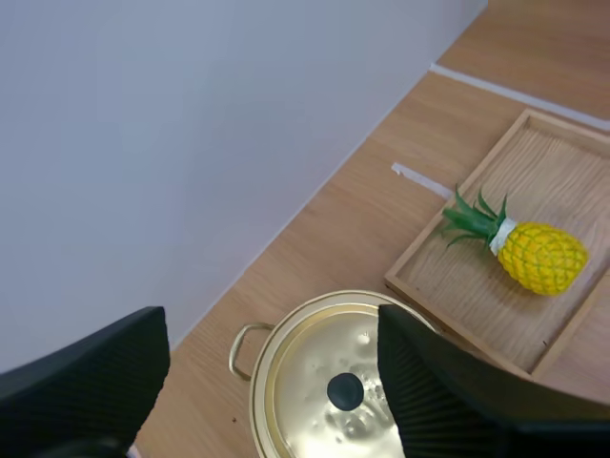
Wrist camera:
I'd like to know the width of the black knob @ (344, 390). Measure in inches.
About 1.0 inches.

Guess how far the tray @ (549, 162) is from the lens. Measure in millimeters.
About 403 millimeters.

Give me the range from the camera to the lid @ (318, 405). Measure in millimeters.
About 298 millimeters.

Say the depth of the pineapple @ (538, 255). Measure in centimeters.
About 31.2 centimeters.

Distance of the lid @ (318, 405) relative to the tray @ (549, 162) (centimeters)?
About 35.0 centimeters.

